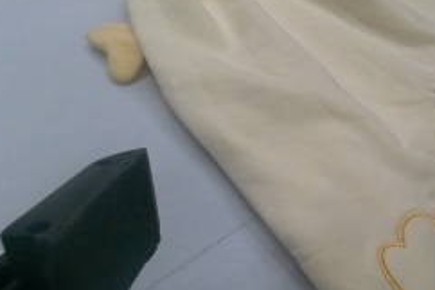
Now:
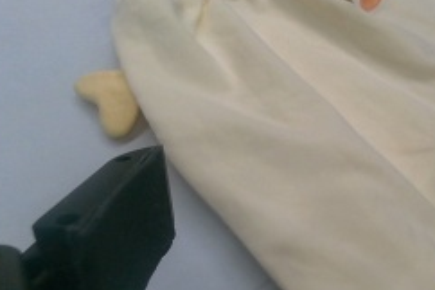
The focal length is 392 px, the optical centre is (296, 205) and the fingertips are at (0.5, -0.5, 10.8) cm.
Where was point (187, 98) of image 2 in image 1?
[189, 50]
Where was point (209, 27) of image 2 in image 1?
out of view
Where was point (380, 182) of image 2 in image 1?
[355, 129]
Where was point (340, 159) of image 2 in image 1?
[320, 107]
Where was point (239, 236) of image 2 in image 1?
[224, 168]
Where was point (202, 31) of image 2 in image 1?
out of view
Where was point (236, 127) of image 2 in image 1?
[232, 75]
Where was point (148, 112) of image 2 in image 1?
[151, 61]
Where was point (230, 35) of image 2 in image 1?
[233, 1]
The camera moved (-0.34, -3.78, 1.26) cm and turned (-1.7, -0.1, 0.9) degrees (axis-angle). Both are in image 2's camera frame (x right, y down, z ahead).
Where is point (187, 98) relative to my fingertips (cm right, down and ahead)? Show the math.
Match in image 1: (189, 50)
Lens distortion: small
Corrected for the turn = (189, 50) rotated by (1.7, 0.1, -0.9) degrees = (186, 38)
Disparity in y = 38 - 98 = -60 px
Pixels from centre = 38 - 205 = -167 px
Depth = (focal length × move down - pixels from centre × move ahead) / disparity = (392 × (-3.78) - (-167) × 1.26) / (-60) = (-1481.76 - (-210.42)) / (-60) = -1271.34 / (-60) = 21.2 cm
Right of the camera = (x - centre x) × depth / focal length = (187 - 296) × 21.2 / 392 = -5.9 cm
Down from the camera = (y - centre y) × depth / focal length = (98 - 205) × 21.2 / 392 = -5.8 cm
From the fingertips = (right, down, depth) - fingertips = (-5.9, -5.8, 21.2) - (0.5, -0.5, 10.8) = (-6.4, -5.3, 10.4) cm
Between the fingers? no
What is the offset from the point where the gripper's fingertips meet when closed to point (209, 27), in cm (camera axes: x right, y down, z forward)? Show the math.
Match in image 1: out of view, so can't triangulate
Estimated depth ≈ 24.0 cm
Right of the camera = (x - centre x) × depth / focal length = (209 - 296) × 24.0 / 392 = -5.3 cm
Down from the camera = (y - centre y) × depth / focal length = (27 - 205) × 24.0 / 392 = -10.9 cm
From the fingertips = (right, down, depth) - fingertips = (-5.3, -10.9, 24.0) - (0.5, -0.5, 10.8) = (-5.8, -10.4, 13.2) cm
Between the fingers? no
